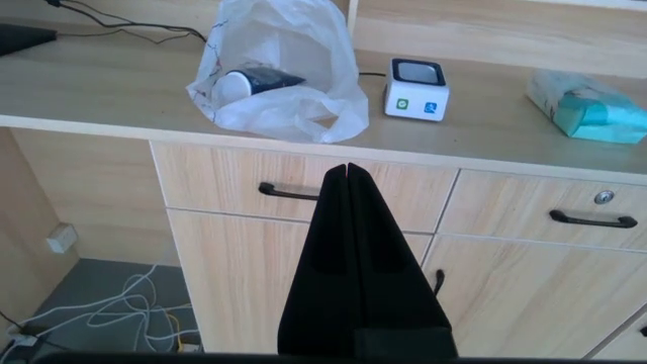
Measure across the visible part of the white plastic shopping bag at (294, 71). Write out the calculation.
True size ≈ 25.1 cm
Endpoints: (198, 71), (357, 71)
Apparent size = 357 − 198 = 159 px
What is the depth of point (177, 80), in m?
0.586
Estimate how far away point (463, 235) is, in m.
0.538
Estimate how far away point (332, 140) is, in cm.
43.2
